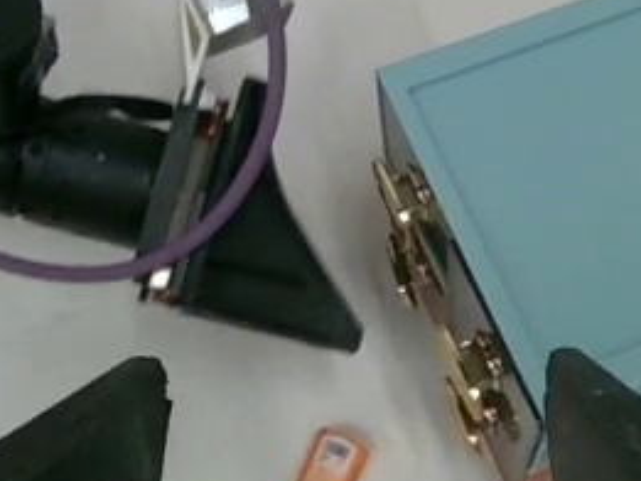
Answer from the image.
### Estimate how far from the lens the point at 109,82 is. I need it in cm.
59.4

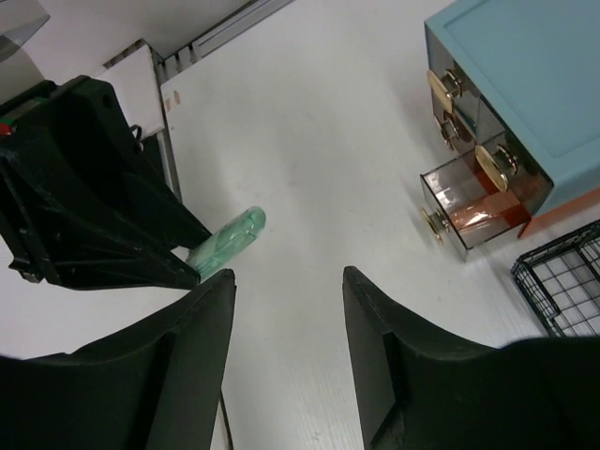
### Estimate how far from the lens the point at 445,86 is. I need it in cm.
29.4

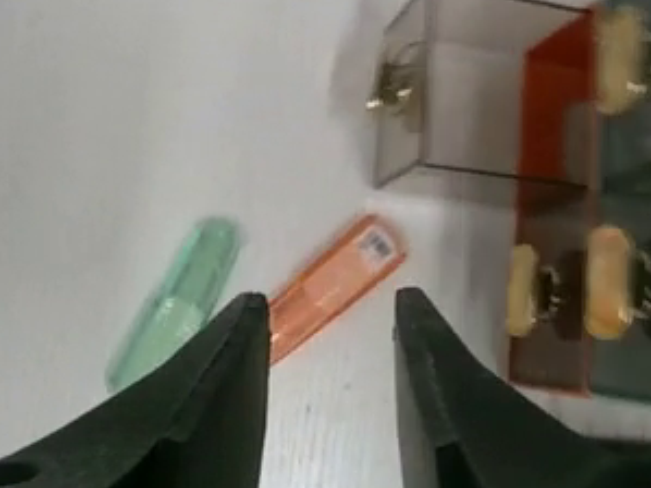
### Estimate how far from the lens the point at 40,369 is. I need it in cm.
35.6

